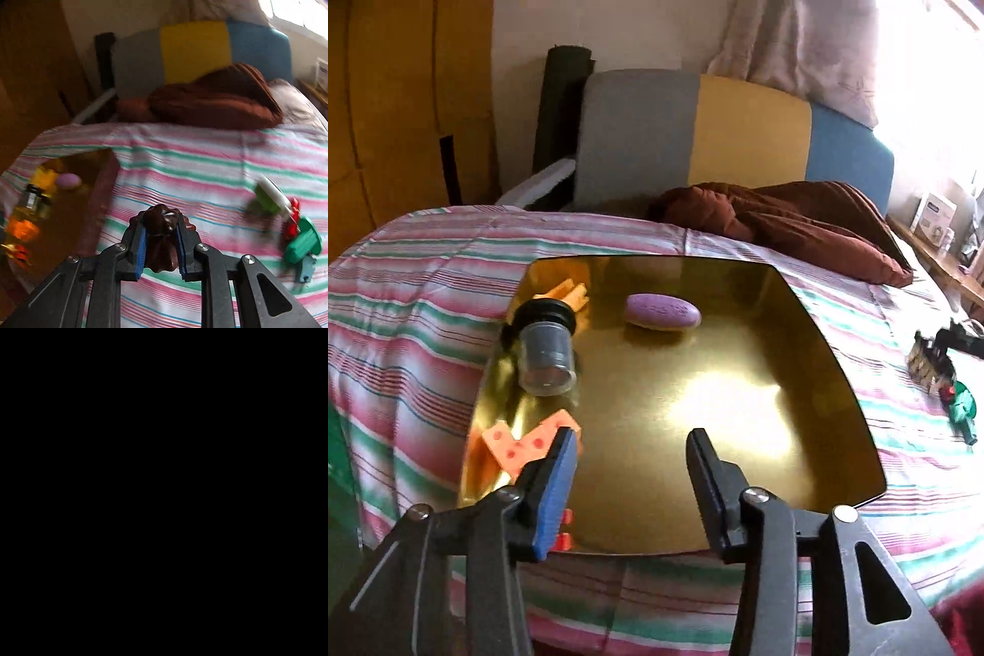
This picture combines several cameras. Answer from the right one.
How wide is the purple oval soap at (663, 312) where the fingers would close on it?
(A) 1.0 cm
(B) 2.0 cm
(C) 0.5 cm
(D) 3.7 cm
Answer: (D)
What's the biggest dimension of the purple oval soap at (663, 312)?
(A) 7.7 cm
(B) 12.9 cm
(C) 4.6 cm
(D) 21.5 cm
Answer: (A)
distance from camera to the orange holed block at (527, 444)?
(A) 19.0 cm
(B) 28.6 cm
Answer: (A)
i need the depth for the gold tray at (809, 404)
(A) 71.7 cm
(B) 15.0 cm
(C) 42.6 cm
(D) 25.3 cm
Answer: (D)
